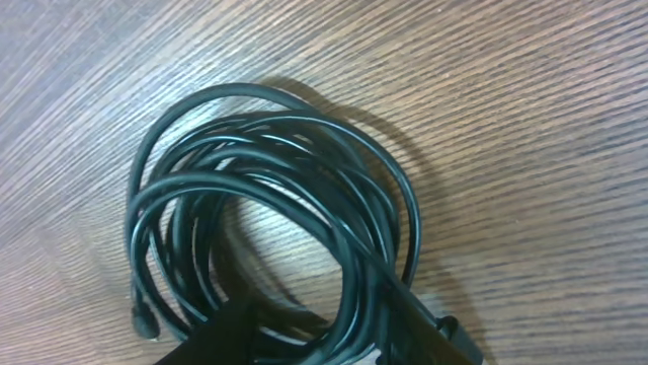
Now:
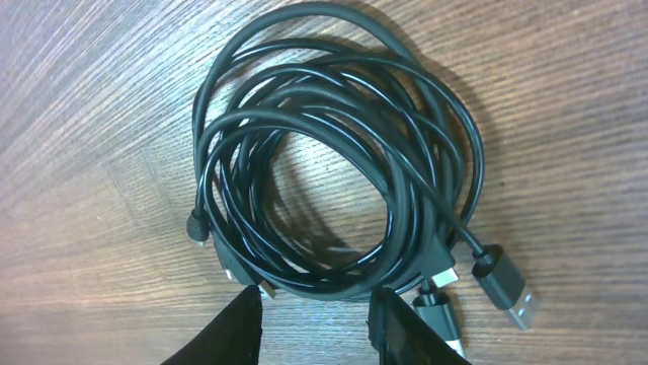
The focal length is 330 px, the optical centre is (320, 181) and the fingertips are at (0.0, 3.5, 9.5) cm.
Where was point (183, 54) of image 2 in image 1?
[108, 120]
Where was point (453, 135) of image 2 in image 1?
[383, 184]
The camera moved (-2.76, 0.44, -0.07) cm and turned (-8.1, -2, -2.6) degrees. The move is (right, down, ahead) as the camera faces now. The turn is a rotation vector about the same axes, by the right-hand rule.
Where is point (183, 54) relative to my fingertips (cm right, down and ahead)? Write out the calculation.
Match in image 1: (108, 120)
Lens distortion: small
Corrected for the turn = (108, 120) rotated by (8.1, 2, 2.6) degrees = (120, 62)
Shift in x = 120 - 183 = -63 px
Pixels from centre = 120 - 320 = -200 px
Depth = (focal length * move right - pixels from centre * move ahead) / shift = (330 * (-2.76) - (-200) * (-0.07)) / (-63) = (-910.8 - 14) / (-63) = -924.8 / (-63) = 14.7 cm
Right of the camera = (x - centre x) * depth / focal length = (183 - 320) * 14.7 / 330 = -6.1 cm
Down from the camera = (y - centre y) * depth / focal length = (54 - 181) * 14.7 / 330 = -5.7 cm
From the fingertips = (right, down, depth) - fingertips = (-6.1, -5.7, 14.7) - (0.0, 3.5, 9.5) = (-6.1, -9.2, 5.2) cm
If I closed now, would that point be between the fingertips? no
